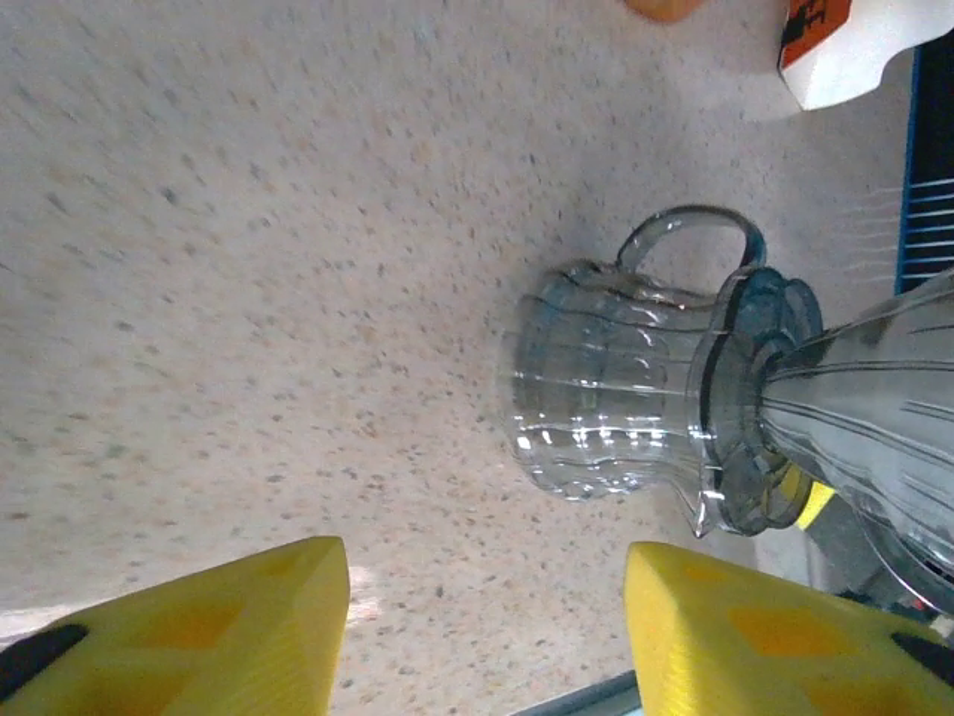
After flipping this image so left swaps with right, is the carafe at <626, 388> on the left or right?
left

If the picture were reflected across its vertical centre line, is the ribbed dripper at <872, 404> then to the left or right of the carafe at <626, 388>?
left

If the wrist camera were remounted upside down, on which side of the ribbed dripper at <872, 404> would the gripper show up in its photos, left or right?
right

